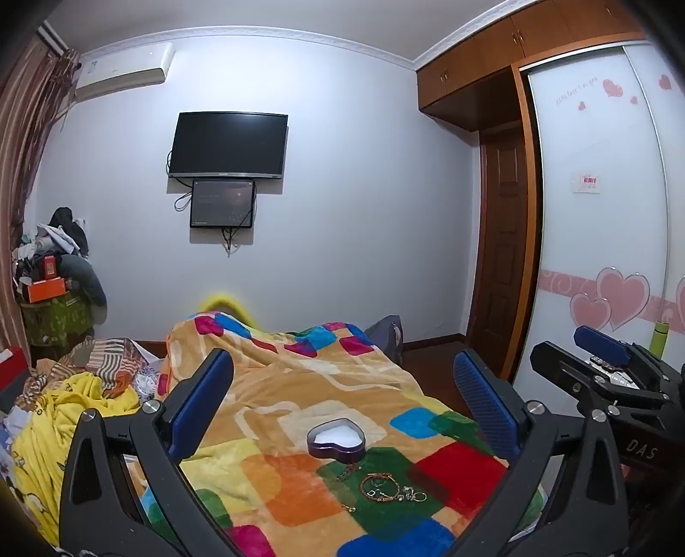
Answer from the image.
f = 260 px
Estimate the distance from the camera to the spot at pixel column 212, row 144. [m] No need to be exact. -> ~1.3 metres
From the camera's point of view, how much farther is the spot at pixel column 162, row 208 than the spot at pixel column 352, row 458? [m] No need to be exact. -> ~1.0 metres
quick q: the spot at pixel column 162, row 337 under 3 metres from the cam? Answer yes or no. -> yes
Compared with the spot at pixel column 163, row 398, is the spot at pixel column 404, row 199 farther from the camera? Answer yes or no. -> yes
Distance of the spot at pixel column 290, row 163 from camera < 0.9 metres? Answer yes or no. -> no
